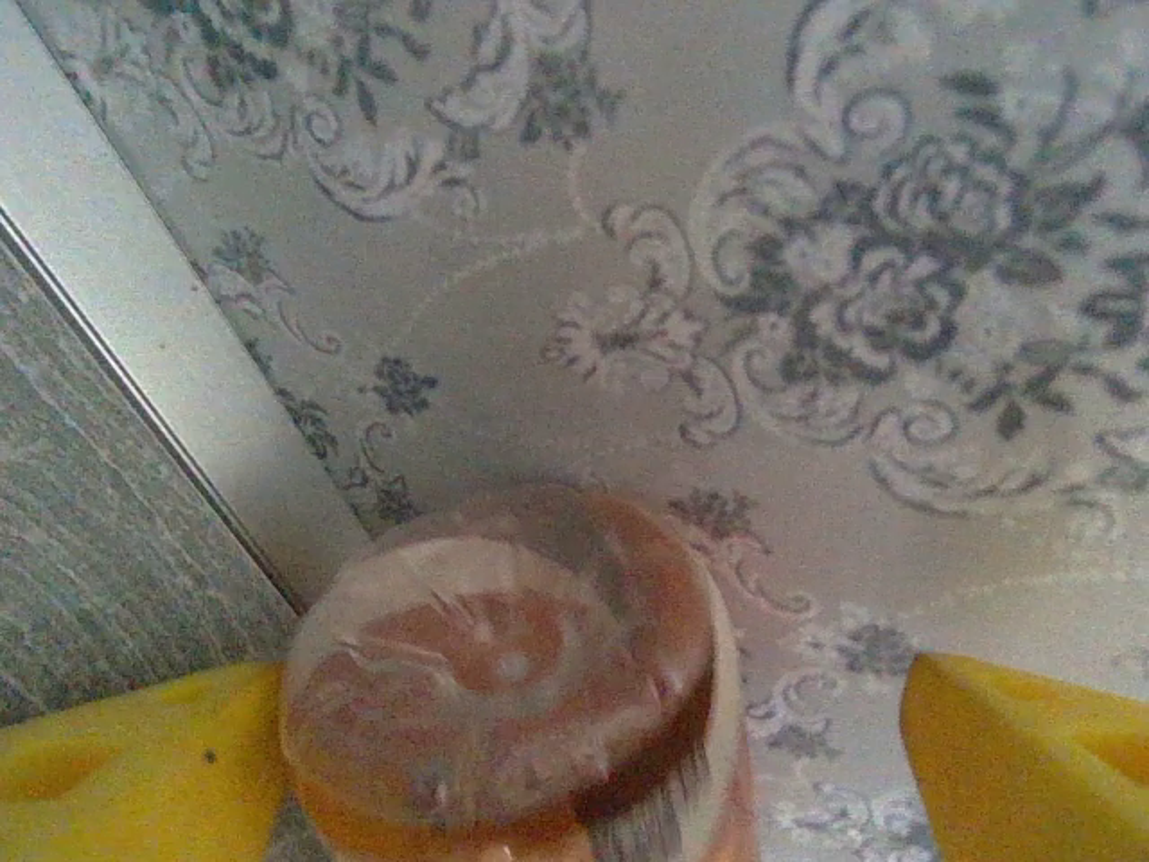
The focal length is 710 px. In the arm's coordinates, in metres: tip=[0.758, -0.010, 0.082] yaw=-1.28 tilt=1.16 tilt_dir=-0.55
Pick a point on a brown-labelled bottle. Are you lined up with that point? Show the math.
Brown-labelled bottle: pixel (521, 683)
Where the gripper would land if it went straight down: (593, 697)
Error right in the picture ≈ -0.020 m
Error up in the picture ≈ 0.005 m
Picture right, in the arm's axes = (cos(yaw), sin(yaw)) = (cos(-1.28), sin(-1.28)) = (0.287, -0.958)
Picture up, in the arm's axes = (-sin(yaw), cos(yaw)) = (0.958, 0.287)
Move = error right * picture right + error up * picture up = -0.020 * (0.287, -0.958) + 0.005 * (0.958, 0.287) = (-0.001, 0.021) m
New position = tip + move = (0.758, -0.010) + (-0.001, 0.021) = (0.757, 0.011) m
Distance to move = sqrt((-0.001)^2 + 0.021^2) = 0.021 m
Lined up (within 0.02 m)? 0.021 >= 0.02, so no
